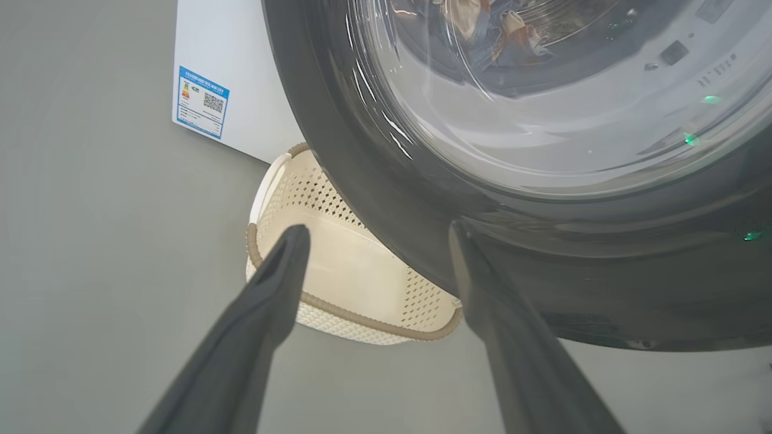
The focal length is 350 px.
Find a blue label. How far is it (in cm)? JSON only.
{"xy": [203, 101], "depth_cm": 47.8}
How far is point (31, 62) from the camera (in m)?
0.470
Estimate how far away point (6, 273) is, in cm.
34.4
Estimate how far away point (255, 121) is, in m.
0.491
